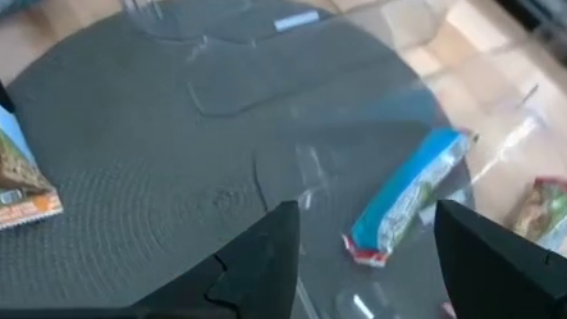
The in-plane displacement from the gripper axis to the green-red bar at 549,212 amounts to 13.6 cm to the right and 8.3 cm down.
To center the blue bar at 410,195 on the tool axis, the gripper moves 3.8 cm to the right and 7.0 cm down.
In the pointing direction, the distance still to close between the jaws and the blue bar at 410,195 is 15.7 cm.
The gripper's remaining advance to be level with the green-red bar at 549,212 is 15.8 cm.
